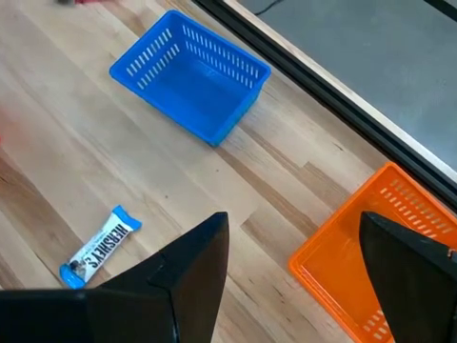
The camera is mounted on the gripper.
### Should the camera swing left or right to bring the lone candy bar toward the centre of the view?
left

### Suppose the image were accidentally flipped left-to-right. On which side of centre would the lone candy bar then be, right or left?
right

